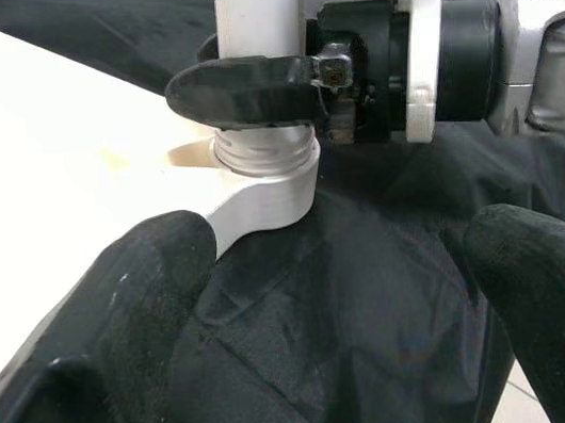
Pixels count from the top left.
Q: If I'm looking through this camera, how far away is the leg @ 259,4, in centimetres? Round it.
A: about 15cm
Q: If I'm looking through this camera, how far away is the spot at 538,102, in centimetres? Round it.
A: about 15cm
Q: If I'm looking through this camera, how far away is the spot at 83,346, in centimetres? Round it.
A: about 6cm
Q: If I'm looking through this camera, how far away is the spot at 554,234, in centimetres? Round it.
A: about 7cm
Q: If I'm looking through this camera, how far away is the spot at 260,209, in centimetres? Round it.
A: about 19cm
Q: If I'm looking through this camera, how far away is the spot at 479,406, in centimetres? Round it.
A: about 15cm
